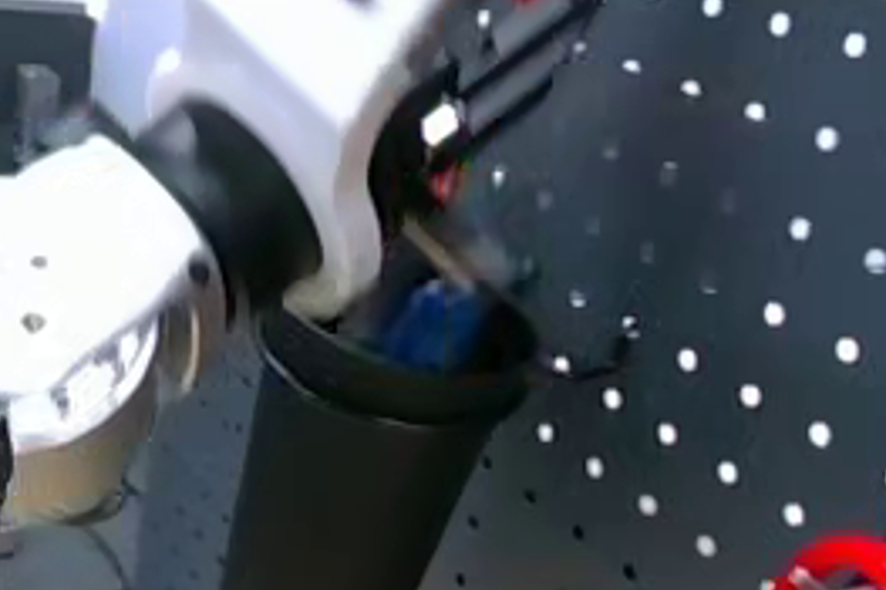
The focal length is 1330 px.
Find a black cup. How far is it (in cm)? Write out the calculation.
Pixel: (362, 450)
Endpoints: (247, 466), (460, 498)
Size in the image = sqrt((460 - 247)^2 + (498 - 466)^2) = 215 px
True size ≈ 5.9 cm
Depth = focal length * true size / size in the image = 1330 * 5.9 / 215 = 36.5 cm
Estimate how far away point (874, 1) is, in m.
0.299
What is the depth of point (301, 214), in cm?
25.9
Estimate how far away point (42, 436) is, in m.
0.227
